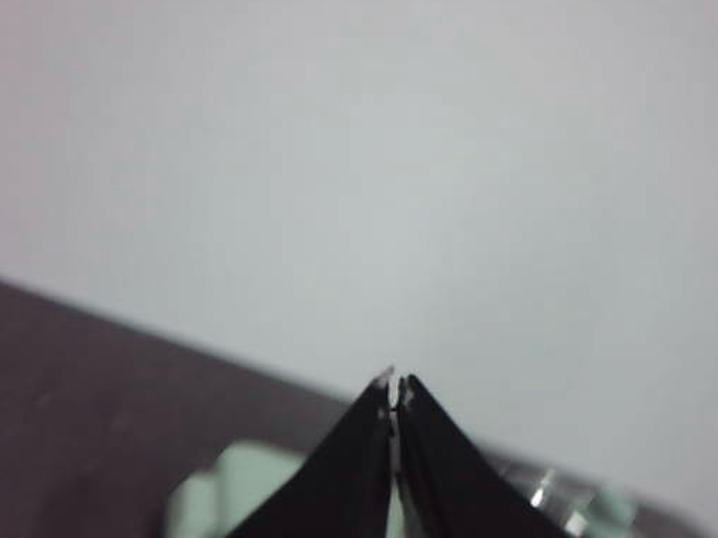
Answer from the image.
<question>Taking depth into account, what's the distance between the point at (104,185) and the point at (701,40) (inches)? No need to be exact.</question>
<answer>~29 in</answer>
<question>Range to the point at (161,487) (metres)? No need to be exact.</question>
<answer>That's 0.54 m.</answer>
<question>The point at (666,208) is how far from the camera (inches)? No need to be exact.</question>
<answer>Depth: 35 in.</answer>
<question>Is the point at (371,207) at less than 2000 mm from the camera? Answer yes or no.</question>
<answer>yes</answer>
